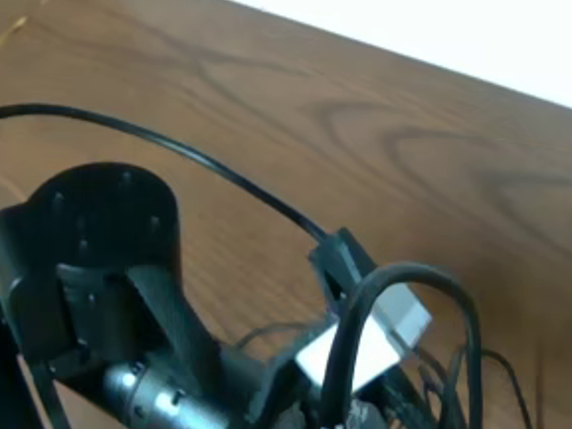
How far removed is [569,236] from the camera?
0.53 m

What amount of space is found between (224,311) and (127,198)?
1.182 ft

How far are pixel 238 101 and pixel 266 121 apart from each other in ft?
0.17

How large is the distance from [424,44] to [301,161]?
0.569 ft

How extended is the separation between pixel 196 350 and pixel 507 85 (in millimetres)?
473

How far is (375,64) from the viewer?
699 mm

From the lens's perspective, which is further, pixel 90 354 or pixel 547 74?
pixel 547 74

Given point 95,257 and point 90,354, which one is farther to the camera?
point 90,354

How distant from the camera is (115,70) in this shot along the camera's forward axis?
0.83m

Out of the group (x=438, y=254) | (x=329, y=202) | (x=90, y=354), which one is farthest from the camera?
(x=329, y=202)

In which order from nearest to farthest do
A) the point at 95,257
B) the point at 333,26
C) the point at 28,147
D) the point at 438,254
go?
the point at 95,257, the point at 438,254, the point at 333,26, the point at 28,147

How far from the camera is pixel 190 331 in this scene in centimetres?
27.7

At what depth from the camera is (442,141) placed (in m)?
0.62

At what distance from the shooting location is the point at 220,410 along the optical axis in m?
0.27

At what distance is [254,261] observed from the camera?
2.041 ft

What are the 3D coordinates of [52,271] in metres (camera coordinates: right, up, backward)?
(-0.083, -0.021, -0.234)

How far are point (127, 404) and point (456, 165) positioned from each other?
41.8cm

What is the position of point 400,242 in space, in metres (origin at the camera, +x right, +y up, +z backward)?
(0.106, -0.025, -0.583)

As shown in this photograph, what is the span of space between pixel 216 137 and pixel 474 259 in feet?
1.04

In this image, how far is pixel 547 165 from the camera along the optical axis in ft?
1.88

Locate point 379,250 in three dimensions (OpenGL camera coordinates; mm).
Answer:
(86, -33, -585)

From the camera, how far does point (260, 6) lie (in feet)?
2.64
